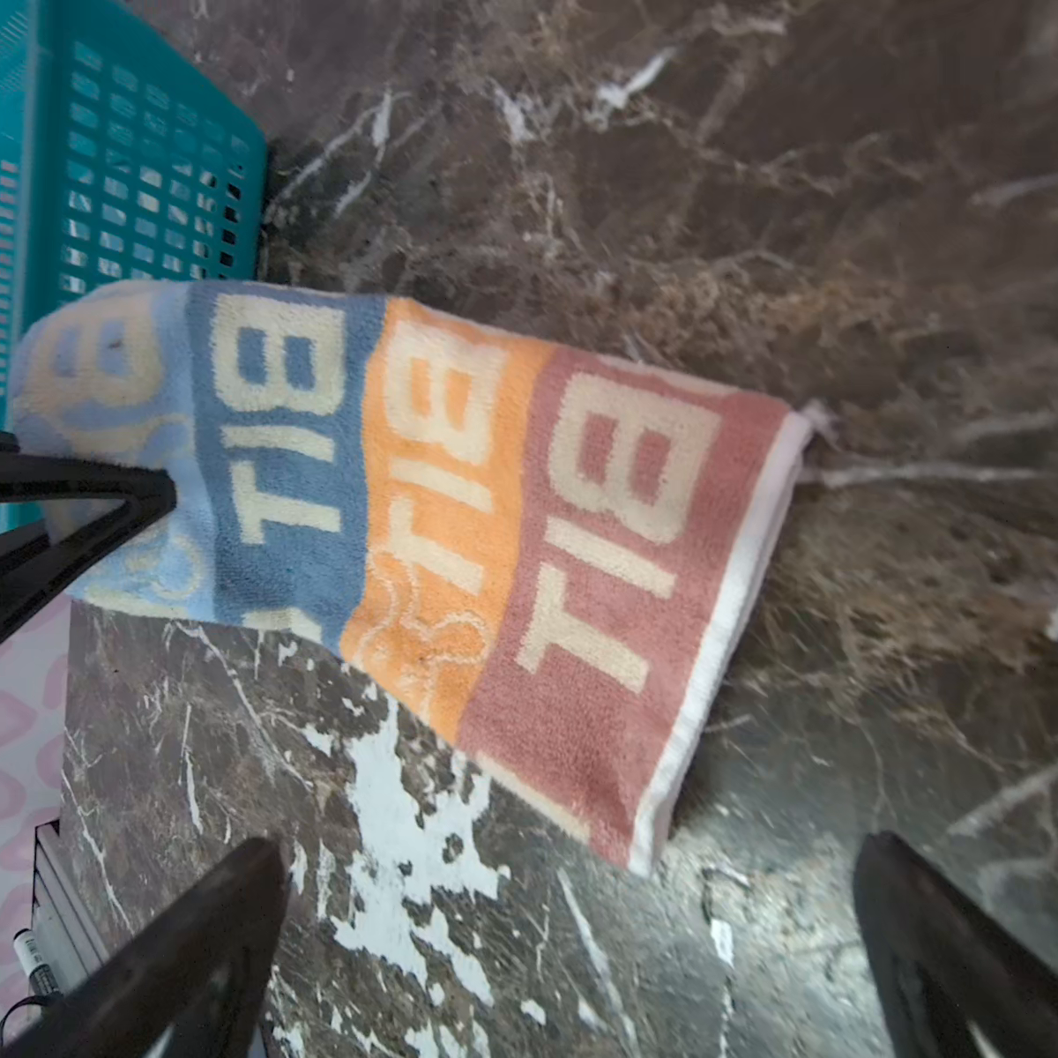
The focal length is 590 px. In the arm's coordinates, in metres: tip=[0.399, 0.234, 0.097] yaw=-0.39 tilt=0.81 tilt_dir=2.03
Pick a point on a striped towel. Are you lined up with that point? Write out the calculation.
Striped towel: pixel (491, 509)
Where the gripper would land if lowered straight down: (755, 735)
Error right in the image ≈ -0.074 m
Error up in the image ≈ 0.061 m
Image right, in the arm's axes = (cos(yaw), sin(yaw)) = (cos(-0.39), sin(-0.39)) = (0.925, -0.380)
Image up, in the arm's axes = (-sin(yaw), cos(yaw)) = (0.380, 0.925)
Move = error right × image right + error up × image up = -0.074 × (0.925, -0.380) + 0.061 × (0.380, 0.925) = (-0.045, 0.085) m
Goal = tip + move = (0.399, 0.234) + (-0.045, 0.085) = (0.354, 0.319) m
Length of the move = √((-0.045)² + 0.085²) = 0.096 m
Lined up (within 0.02 m)? 0.096 ≥ 0.02, so no
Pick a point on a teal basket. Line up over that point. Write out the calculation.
Teal basket: pixel (91, 160)
Where the gripper would land if lowered straight down: (755, 735)
Error right in the image ≈ -0.246 m
Error up in the image ≈ 0.202 m
Image right, in the arm's axes = (cos(yaw), sin(yaw)) = (cos(-0.39), sin(-0.39)) = (0.925, -0.380)
Image up, in the arm's axes = (-sin(yaw), cos(yaw)) = (0.380, 0.925)
Move = error right × image right + error up × image up = -0.246 × (0.925, -0.380) + 0.202 × (0.380, 0.925) = (-0.151, 0.280) m
Goal = tip + move = (0.399, 0.234) + (-0.151, 0.280) = (0.248, 0.514) m
Length of the move = √((-0.151)² + 0.280²) = 0.318 m
Lined up before the move (within 0.02 m)? 0.318 ≥ 0.02, so no
